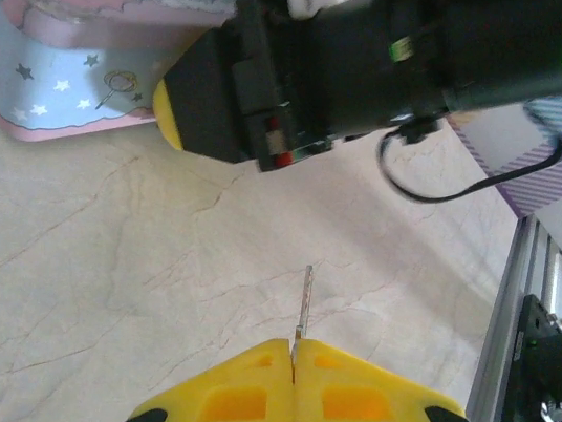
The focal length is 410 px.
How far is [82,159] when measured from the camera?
8.52 inches

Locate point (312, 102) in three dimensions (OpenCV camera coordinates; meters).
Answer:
(0.013, -0.045, 0.170)

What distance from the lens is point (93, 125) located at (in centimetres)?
20.8

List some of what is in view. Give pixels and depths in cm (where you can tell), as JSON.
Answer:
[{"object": "key", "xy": [305, 297]}, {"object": "flat rectangular tin", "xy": [77, 55], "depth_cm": 16.4}]

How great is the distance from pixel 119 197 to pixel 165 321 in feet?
0.228

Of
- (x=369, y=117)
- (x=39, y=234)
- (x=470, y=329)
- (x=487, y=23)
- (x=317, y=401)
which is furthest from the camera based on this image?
(x=470, y=329)

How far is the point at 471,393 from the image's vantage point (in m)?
0.326

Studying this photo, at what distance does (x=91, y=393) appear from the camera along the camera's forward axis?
0.560 feet

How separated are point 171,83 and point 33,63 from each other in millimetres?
58

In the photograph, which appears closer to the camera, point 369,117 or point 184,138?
point 369,117

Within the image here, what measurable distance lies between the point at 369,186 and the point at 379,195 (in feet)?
0.044

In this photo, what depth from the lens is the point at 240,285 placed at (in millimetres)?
241

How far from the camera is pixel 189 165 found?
10.16 inches

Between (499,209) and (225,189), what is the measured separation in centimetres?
44.4

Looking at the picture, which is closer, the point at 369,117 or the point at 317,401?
the point at 317,401

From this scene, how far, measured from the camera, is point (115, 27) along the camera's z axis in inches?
6.46

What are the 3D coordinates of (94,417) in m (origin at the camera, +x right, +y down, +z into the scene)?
(-0.075, 0.084, 0.168)

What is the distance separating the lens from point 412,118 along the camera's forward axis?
16.1cm
